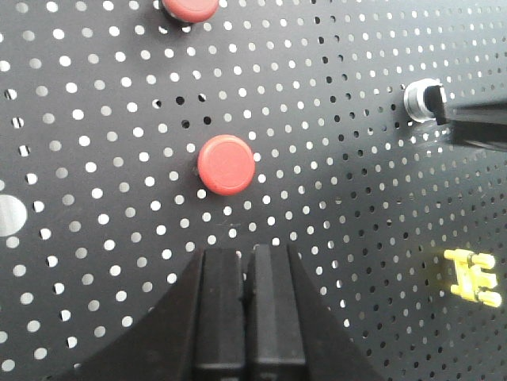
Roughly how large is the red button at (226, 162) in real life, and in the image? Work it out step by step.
Physical size ≈ 3.8 cm
Edges: (226, 135), (226, 194)
Size in the image = 194 − 135 = 59 px
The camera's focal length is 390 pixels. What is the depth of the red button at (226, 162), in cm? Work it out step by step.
Distance from the camera = focal length × physical size ÷ size in the image = 390 × 3.8 ÷ 59 = 25.1 cm
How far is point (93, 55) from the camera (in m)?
0.237
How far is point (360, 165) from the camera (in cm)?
32.4
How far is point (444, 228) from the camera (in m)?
0.366
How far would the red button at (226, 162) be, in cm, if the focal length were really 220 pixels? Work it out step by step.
Distance from the camera = focal length × physical size ÷ size in the image = 220 × 3.8 ÷ 59 = 14.2 cm
